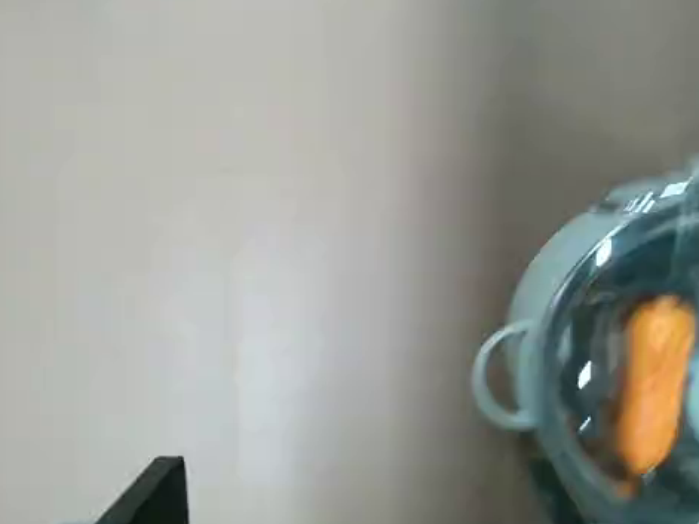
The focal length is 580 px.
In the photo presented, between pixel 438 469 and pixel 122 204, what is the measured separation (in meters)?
0.372

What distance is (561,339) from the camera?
0.367m

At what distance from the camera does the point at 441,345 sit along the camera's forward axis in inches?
19.64

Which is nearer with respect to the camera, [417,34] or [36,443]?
[417,34]

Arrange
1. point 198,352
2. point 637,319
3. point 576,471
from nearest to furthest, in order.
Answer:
point 576,471, point 637,319, point 198,352

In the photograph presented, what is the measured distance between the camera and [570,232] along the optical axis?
414 mm

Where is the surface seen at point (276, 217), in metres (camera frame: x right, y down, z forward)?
(-0.063, -0.039, 0.515)

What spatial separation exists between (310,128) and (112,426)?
33.4 cm

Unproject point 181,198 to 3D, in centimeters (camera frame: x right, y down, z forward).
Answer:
(-14.9, -5.7, 52.7)

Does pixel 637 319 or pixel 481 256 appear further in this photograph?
pixel 481 256

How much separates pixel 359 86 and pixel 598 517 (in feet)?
1.247

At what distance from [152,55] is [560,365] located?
0.429 meters

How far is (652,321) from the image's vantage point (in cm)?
40.4

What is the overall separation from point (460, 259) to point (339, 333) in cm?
12.5

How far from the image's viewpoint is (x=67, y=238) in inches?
21.47

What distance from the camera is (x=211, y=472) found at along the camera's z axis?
1.765ft

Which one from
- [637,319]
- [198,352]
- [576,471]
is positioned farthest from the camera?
[198,352]

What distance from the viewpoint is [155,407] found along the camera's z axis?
0.543 m

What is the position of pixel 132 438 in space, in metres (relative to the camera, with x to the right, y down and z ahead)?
(-0.202, 0.166, 0.548)

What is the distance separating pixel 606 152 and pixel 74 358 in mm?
511

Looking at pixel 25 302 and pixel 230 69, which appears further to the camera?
pixel 25 302

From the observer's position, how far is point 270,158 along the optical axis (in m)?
0.513

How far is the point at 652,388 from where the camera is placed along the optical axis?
402mm
